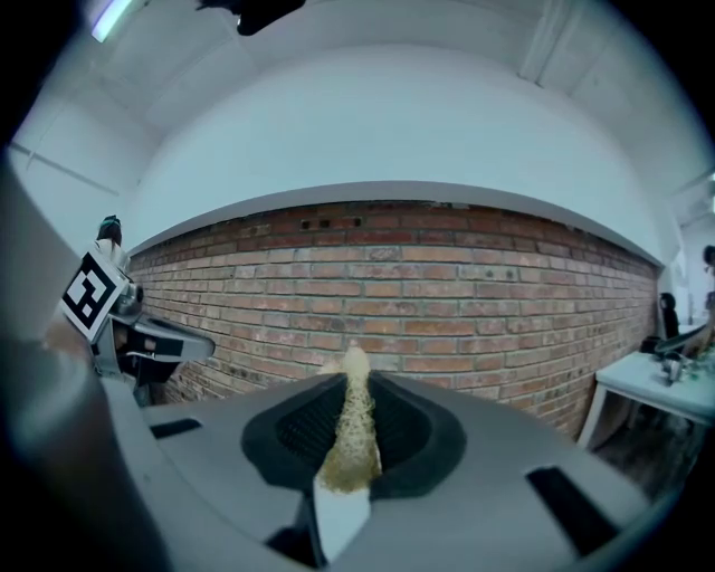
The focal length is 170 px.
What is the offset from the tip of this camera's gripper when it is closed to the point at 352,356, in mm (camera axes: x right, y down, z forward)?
(2, 0, 18)

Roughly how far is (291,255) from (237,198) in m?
0.291

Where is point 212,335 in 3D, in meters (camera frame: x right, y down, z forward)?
(-0.647, 0.209, 0.594)

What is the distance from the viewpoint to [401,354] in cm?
49.2

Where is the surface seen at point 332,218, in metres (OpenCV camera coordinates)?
(-0.096, -0.249, 0.570)

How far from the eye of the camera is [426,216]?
0.527 m

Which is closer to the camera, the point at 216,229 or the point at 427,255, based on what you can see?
the point at 427,255

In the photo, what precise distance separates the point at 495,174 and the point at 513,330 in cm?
50.6

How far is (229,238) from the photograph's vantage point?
0.632m

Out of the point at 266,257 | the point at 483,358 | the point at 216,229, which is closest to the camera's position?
the point at 483,358

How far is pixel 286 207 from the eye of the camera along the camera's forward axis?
0.544 m

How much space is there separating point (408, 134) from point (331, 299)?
600mm

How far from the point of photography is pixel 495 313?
18.27 inches

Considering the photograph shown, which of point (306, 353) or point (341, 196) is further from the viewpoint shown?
point (306, 353)

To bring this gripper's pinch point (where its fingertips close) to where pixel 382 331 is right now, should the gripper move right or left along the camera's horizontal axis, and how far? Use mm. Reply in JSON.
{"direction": "right", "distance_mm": 79}

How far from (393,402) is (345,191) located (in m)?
0.527

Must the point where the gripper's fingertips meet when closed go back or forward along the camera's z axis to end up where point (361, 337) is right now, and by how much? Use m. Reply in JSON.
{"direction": "forward", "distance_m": 0.407}

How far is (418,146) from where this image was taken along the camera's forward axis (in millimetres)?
411

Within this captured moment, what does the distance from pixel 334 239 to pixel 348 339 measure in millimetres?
334

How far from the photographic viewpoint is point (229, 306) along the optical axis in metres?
0.594

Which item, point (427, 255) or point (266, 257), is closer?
point (427, 255)

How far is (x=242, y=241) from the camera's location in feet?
2.024

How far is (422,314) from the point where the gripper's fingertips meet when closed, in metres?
0.441

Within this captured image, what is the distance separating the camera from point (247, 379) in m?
0.550

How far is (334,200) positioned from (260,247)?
343 mm

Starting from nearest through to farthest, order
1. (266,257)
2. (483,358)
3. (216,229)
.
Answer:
(483,358) → (266,257) → (216,229)

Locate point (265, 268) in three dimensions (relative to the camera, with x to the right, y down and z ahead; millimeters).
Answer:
(-354, -75, 586)
